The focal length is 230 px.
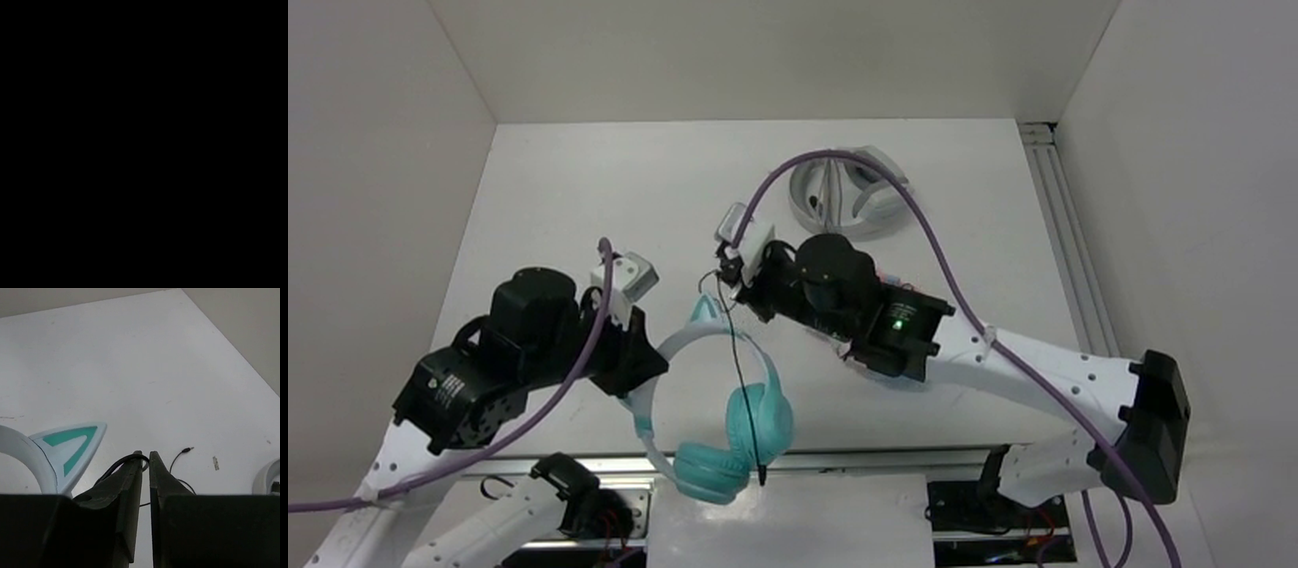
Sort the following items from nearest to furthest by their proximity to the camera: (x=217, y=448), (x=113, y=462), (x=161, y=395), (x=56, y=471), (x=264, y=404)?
(x=56, y=471)
(x=113, y=462)
(x=217, y=448)
(x=161, y=395)
(x=264, y=404)

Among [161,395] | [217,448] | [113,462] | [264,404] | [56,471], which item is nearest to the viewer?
[56,471]

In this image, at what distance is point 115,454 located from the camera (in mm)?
450

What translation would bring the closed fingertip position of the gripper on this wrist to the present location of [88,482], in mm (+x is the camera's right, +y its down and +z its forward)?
(-94, 80, 267)

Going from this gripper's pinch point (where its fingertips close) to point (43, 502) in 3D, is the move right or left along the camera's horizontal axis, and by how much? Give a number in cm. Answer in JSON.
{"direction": "left", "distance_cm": 2.0}

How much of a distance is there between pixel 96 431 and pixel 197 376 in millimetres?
495

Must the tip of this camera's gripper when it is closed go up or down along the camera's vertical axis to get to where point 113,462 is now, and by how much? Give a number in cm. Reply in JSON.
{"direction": "down", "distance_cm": 4.8}

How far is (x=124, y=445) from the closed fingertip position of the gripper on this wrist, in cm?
31.4

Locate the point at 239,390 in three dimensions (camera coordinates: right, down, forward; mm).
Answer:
(266, -99, 595)

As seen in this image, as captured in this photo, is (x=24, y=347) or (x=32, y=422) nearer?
(x=32, y=422)

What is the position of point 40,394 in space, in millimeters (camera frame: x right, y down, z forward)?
(-202, -68, 477)

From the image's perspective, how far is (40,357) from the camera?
51.7 cm

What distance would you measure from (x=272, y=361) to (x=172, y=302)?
1.163 ft

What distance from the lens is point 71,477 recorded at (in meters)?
0.13

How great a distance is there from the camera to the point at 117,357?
0.56 metres

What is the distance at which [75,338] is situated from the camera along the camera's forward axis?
562mm

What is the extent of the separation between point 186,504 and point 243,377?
0.67 metres

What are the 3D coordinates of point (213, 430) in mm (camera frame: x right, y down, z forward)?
(169, 5, 520)

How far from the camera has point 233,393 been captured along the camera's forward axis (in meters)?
0.58

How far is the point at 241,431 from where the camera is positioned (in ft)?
1.76

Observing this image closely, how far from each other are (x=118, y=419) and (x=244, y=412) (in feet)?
1.05

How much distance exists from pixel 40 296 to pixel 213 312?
1.585 ft

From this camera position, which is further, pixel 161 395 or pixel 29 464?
pixel 161 395

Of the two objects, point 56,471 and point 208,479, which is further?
point 208,479

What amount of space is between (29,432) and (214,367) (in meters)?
0.48

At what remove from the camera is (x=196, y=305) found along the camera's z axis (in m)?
0.73

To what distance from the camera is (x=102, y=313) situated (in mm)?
622
